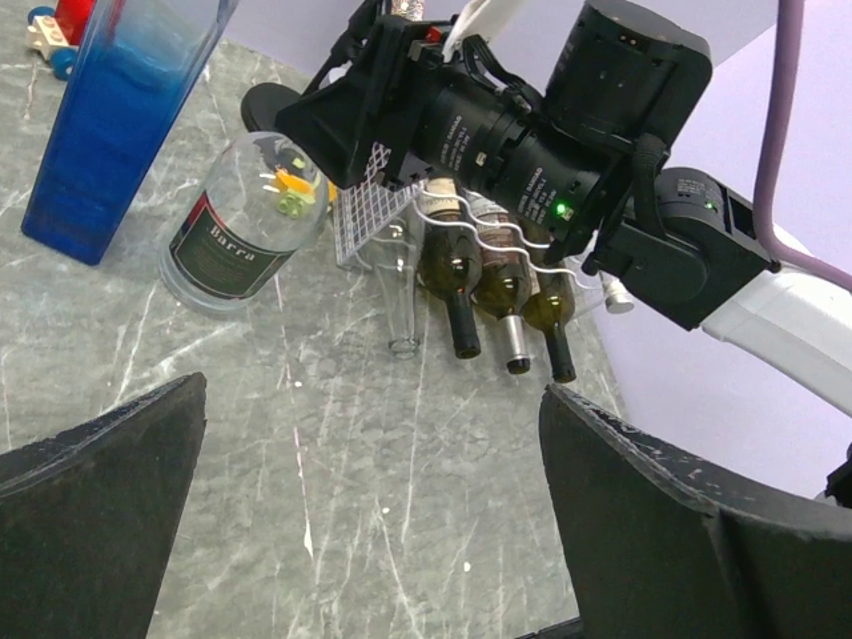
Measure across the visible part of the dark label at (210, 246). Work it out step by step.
Real size ≈ 7.8 cm
Endpoints: (181, 226), (265, 283)
Size in pixels = √((265 − 181)² + (283 − 226)²) = 102 px
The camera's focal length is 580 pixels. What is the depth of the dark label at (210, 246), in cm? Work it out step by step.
Distance from the camera = focal length × real size ÷ size in pixels = 580 × 7.8 ÷ 102 = 44.4 cm
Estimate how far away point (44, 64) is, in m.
0.52
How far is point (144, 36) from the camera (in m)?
0.31
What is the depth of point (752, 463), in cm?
79.0
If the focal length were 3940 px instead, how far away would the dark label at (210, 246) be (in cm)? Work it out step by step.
Distance from the camera = focal length × real size ÷ size in pixels = 3940 × 7.8 ÷ 102 = 301.3 cm
